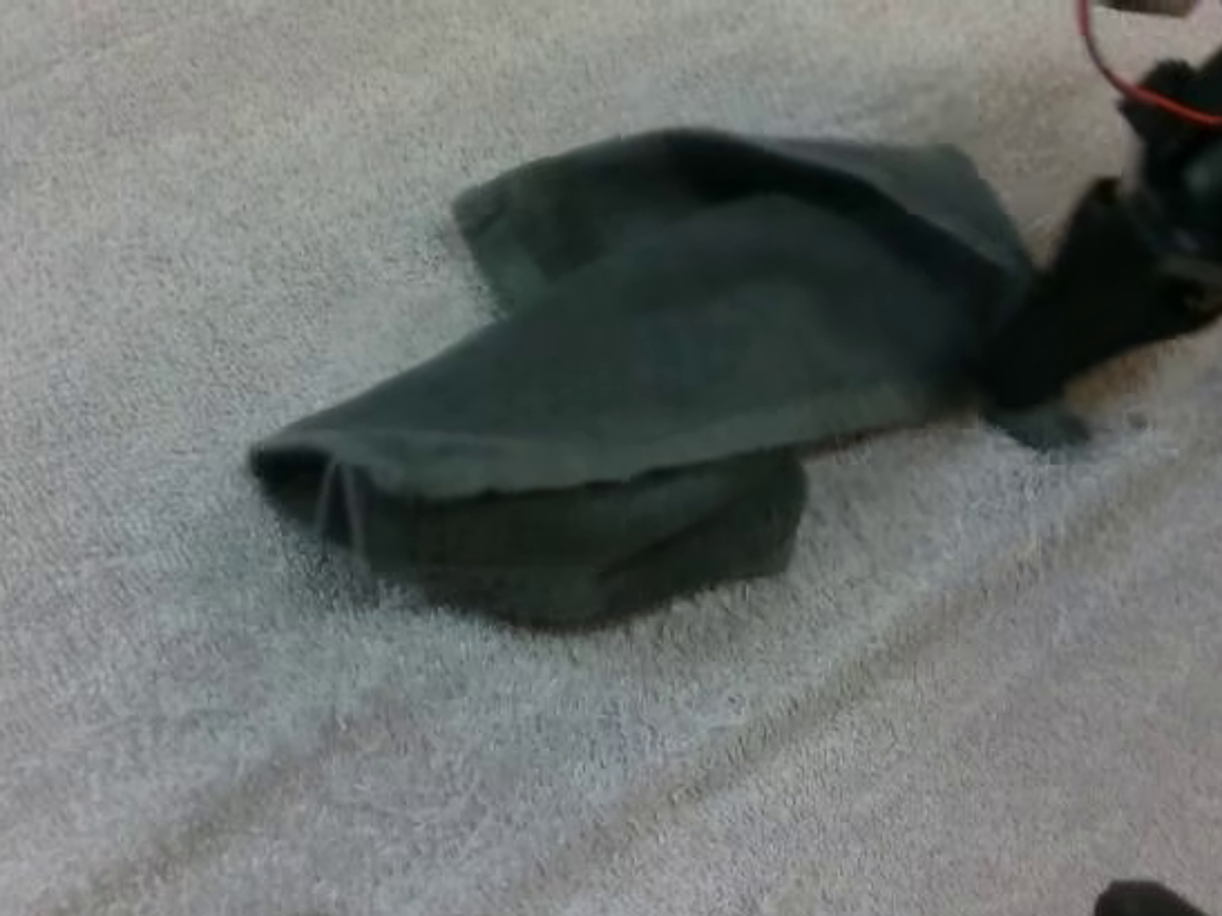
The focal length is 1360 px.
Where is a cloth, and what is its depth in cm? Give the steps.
Location: (727, 300)
Opposite edges: (486, 186), (798, 521)
Size in pixels = √((798 - 486)² + (521 - 186)²) = 458 px
Physical size ≈ 13.7 cm
Distance from the camera = focal length × physical size / size in pixels = 1360 × 13.7 / 458 = 40.7 cm
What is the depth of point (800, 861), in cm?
35.1
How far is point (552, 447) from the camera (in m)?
0.35
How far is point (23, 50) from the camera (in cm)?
40.4
